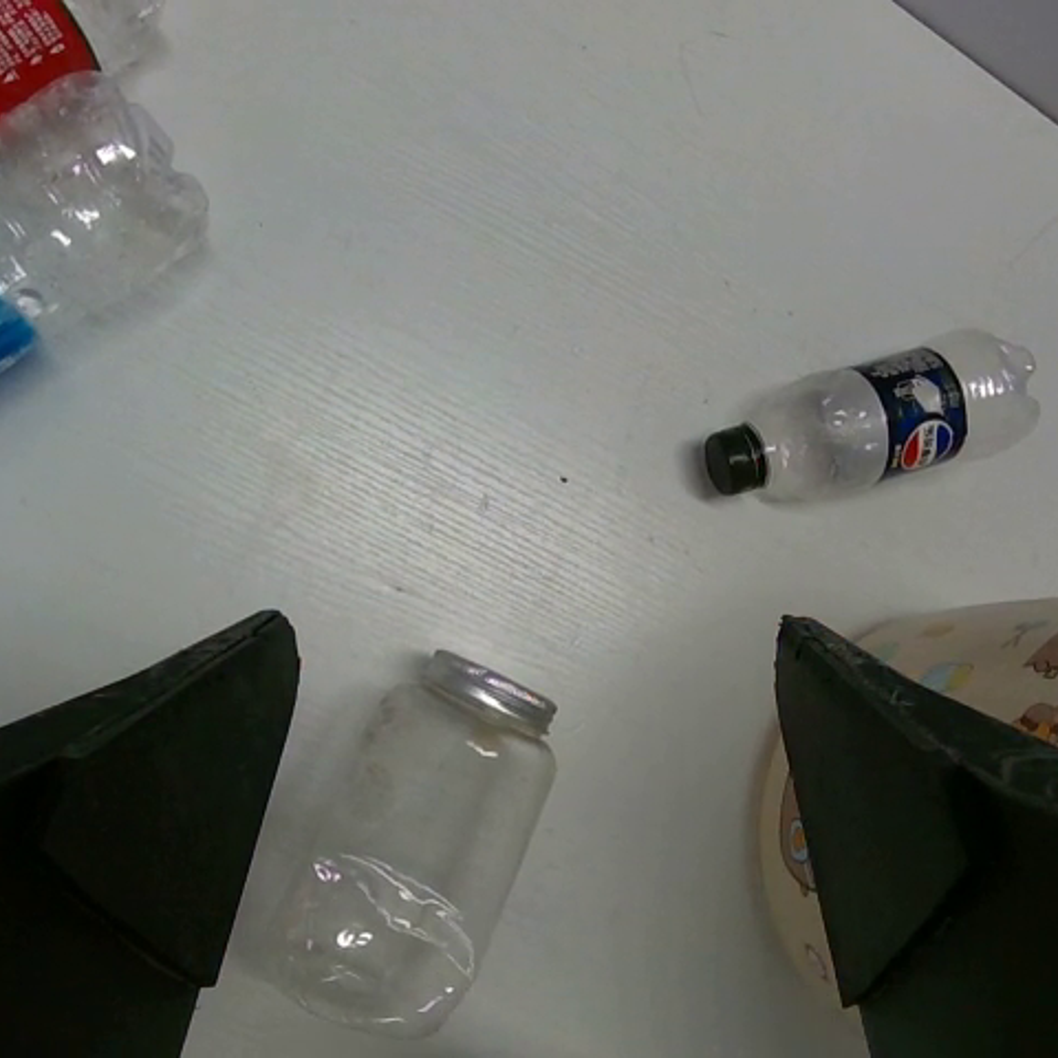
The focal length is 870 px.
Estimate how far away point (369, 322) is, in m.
0.370
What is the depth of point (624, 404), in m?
0.402
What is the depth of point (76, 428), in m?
0.333
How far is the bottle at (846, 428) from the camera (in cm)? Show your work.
True span ≈ 15.5 cm
Edge pixels: (708, 468), (1031, 376)
Span in the image = √((1031 − 708)² + (468 − 376)²) = 336 px
Depth = focal length × true span / span in the image = 870 × 15.5 / 336 = 40.1 cm
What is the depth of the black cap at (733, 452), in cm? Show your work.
True span ≈ 2.8 cm
Edge pixels: (727, 431), (744, 490)
Span in the image = √((744 − 727)² + (490 − 431)²) = 61 px
Depth = focal length × true span / span in the image = 870 × 2.8 / 61 = 39.9 cm
